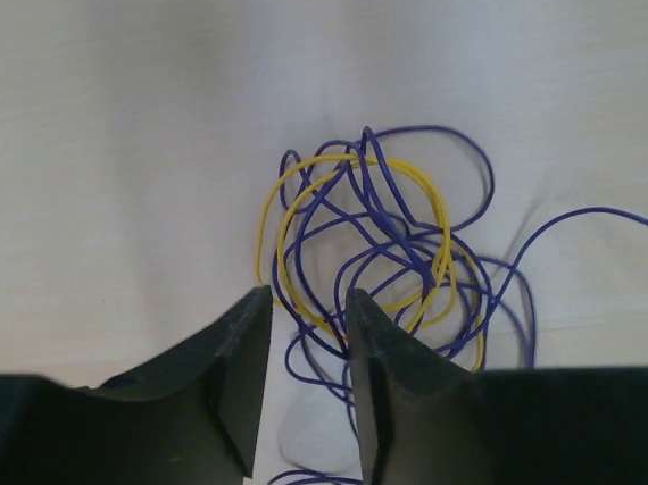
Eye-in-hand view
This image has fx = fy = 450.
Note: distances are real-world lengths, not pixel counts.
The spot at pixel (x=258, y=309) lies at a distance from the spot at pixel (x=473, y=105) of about 118 mm.
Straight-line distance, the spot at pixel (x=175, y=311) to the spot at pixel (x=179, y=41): 115 mm.
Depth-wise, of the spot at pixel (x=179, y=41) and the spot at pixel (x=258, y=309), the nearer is the spot at pixel (x=258, y=309).
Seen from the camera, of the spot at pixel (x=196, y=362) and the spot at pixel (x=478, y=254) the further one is the spot at pixel (x=478, y=254).
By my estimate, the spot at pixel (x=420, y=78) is 174 mm from the camera.
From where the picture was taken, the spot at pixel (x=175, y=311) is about 200 mm away.
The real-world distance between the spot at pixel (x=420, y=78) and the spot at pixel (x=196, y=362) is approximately 140 mm.
